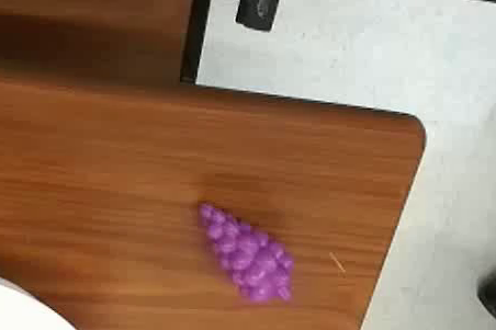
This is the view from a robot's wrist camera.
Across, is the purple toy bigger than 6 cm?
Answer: No.
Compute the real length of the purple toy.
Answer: Around 7.6 cm.
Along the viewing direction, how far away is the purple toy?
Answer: Around 50.3 cm.
